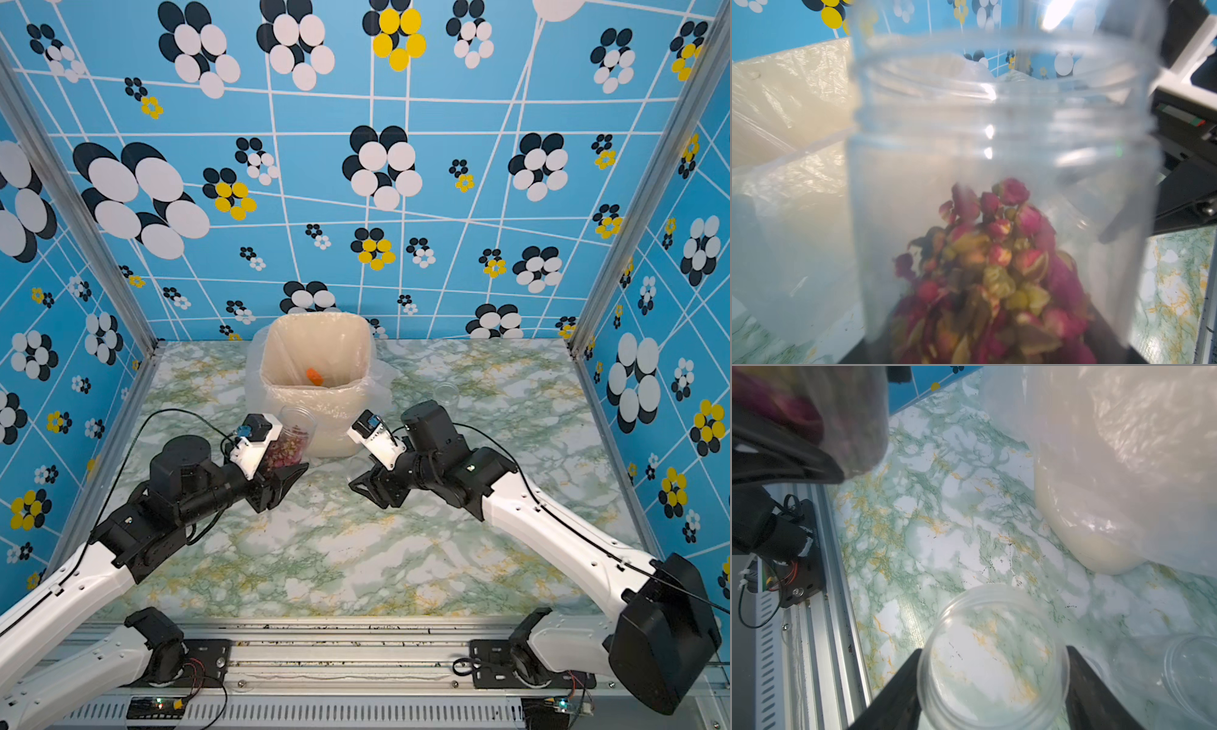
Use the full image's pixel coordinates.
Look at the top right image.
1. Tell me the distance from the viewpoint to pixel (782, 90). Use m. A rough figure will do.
Estimated at 0.24 m.
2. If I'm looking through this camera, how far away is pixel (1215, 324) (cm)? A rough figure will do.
Roughly 27 cm from the viewpoint.
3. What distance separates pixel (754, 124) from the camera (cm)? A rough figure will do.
Looks like 21 cm.
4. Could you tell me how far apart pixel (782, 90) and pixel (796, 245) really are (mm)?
Around 205 mm.
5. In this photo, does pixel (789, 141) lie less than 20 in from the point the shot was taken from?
Yes.
